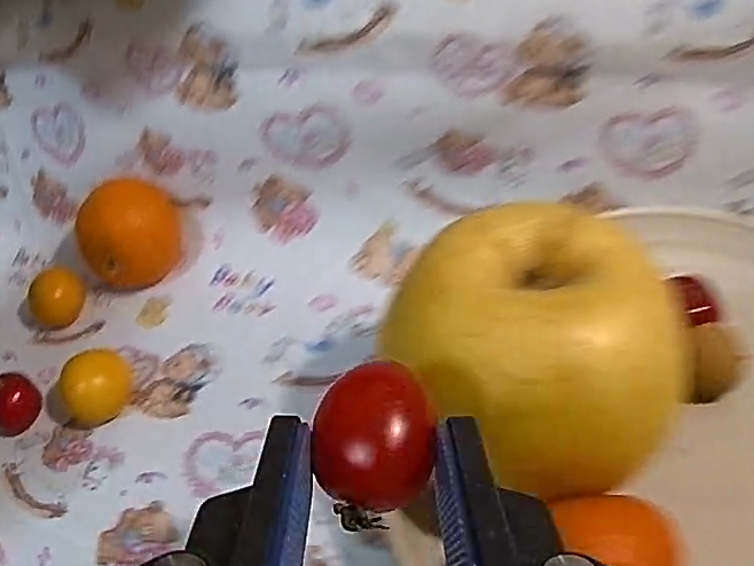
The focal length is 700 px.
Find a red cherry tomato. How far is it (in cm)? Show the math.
Position in the image: (375, 431)
Opposite edges: (372, 361), (372, 512)
Apparent size = 512 − 361 = 151 px
True size ≈ 2.8 cm
Distance = focal length × true size ÷ apparent size = 700 × 2.8 ÷ 151 = 13.0 cm
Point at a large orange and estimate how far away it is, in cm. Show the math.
Position in the image: (127, 229)
Opposite edges: (128, 178), (128, 289)
Apparent size = 289 − 178 = 111 px
True size ≈ 5.0 cm
Distance = focal length × true size ÷ apparent size = 700 × 5.0 ÷ 111 = 31.5 cm
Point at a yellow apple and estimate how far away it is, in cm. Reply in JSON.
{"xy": [534, 322], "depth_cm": 16.0}
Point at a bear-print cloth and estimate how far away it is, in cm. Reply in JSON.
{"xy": [387, 125], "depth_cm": 26.7}
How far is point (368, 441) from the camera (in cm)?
12.0
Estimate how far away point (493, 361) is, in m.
0.158
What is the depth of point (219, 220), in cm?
32.5
